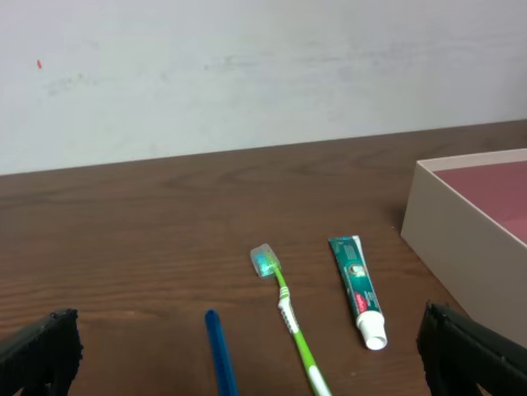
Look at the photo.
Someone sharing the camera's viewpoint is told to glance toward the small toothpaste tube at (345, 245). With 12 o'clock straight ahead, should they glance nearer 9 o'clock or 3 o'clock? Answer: 3 o'clock
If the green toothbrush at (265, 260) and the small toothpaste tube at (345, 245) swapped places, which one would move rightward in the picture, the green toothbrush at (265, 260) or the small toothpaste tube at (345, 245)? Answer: the green toothbrush
